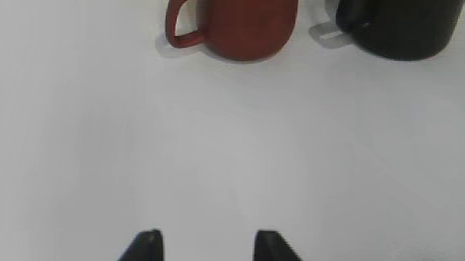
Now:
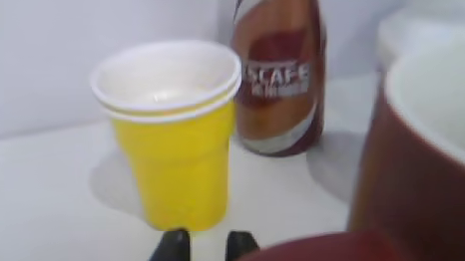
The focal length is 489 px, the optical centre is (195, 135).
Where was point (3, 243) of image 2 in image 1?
out of view
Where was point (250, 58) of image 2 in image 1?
out of view
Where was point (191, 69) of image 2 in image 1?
out of view
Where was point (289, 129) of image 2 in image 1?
out of view
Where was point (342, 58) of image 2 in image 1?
out of view
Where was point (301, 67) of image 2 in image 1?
out of view
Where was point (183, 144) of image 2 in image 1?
out of view
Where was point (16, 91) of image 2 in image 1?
out of view
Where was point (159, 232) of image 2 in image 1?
out of view
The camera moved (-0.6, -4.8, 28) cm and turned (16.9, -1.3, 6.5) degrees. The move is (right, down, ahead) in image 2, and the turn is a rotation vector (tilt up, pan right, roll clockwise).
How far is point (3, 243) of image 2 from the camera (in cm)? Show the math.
Same point in image 1: out of view, so can't triangulate
Depth by eye: about 26.6 cm
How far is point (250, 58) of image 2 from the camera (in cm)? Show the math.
Same point in image 1: out of view, so can't triangulate
Depth by eye: about 27.7 cm
